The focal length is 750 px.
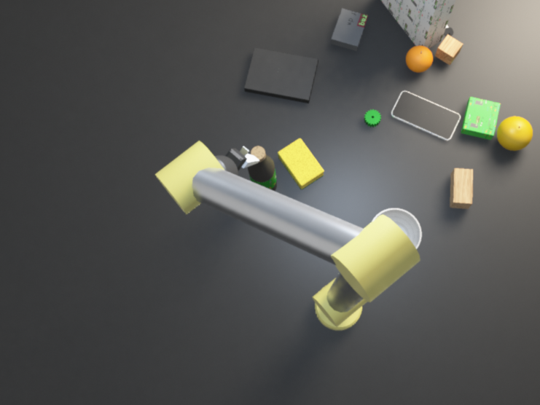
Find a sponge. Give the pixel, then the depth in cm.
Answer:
(300, 164), 176.0 cm

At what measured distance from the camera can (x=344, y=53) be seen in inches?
73.65

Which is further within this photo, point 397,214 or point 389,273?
point 397,214

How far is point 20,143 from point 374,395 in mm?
1047

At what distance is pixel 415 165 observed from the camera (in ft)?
5.850

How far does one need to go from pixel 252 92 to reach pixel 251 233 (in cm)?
35.8

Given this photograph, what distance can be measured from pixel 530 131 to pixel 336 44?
515mm

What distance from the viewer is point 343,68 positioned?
186.0cm

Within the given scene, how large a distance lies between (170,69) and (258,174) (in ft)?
1.424

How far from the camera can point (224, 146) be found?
1.822 m

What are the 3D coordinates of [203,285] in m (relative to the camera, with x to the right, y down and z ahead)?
(-0.154, 0.194, 1.733)

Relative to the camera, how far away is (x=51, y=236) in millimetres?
1784

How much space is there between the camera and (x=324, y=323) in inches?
65.46

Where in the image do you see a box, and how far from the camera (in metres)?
[480, 118], 1.774 metres

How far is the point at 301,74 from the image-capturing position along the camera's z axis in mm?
1838

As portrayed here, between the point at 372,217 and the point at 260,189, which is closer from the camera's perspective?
the point at 260,189

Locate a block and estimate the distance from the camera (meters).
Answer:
[448,49], 1.810 meters

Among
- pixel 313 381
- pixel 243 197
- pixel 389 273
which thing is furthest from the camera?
pixel 313 381

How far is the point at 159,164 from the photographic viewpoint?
1.818m

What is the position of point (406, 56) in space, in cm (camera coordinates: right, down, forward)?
(33.3, -35.7, 182.3)
